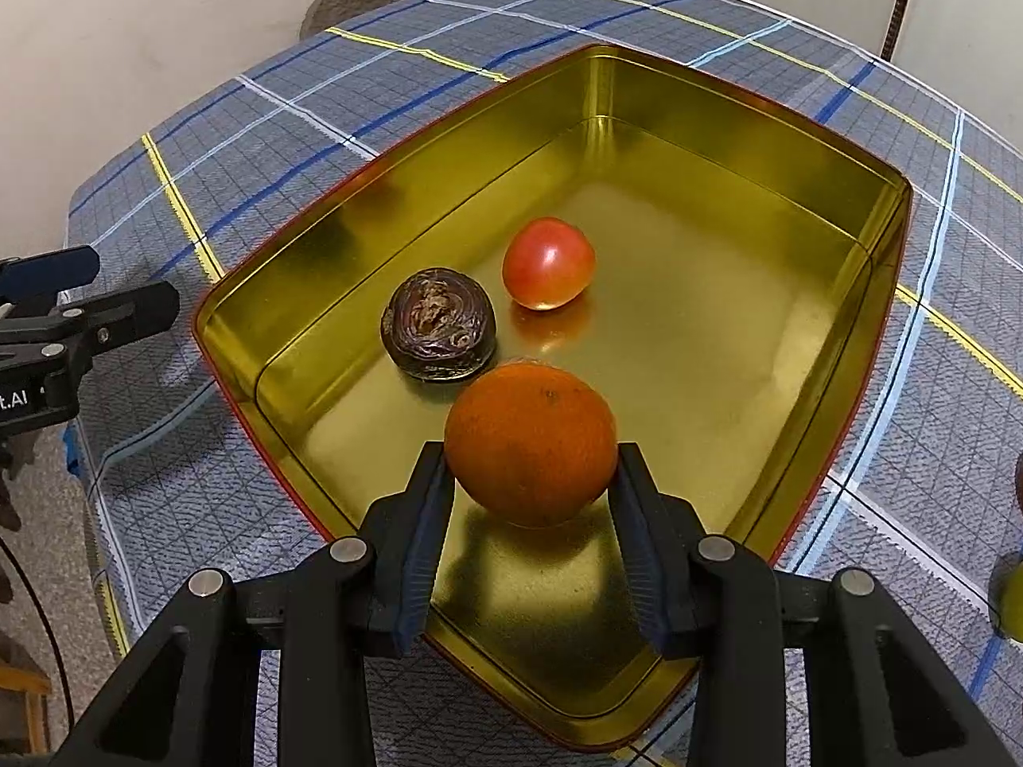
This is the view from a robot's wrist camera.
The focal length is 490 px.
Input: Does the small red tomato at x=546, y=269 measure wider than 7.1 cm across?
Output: no
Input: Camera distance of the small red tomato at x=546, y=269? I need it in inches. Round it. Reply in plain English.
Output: The camera sees the small red tomato at x=546, y=269 at a depth of 7 in.
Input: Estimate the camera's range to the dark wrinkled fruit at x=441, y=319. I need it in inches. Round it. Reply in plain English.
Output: In camera coordinates, the dark wrinkled fruit at x=441, y=319 has a depth of 6 in.
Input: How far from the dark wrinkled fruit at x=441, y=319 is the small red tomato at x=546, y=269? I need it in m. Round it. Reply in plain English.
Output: Between the small red tomato at x=546, y=269 and the dark wrinkled fruit at x=441, y=319, the distance is 0.04 m.
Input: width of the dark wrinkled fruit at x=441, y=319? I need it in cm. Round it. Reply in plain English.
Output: In reality, the dark wrinkled fruit at x=441, y=319 is 4 cm wide.
